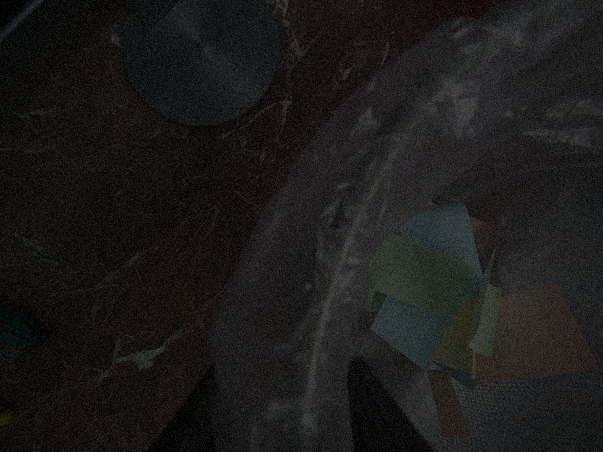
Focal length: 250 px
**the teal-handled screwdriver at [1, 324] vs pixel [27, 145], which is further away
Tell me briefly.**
The more distant is pixel [27, 145].

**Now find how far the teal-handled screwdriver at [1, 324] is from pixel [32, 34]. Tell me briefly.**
About 29.4 cm apart.

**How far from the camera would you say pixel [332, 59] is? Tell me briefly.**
The depth is 34.5 cm.

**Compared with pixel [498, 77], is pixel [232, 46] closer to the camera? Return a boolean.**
false

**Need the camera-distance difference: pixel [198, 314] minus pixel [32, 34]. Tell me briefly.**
Depth difference is 16.8 cm.

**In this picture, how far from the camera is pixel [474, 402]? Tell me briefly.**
I'd estimate 22.4 cm.

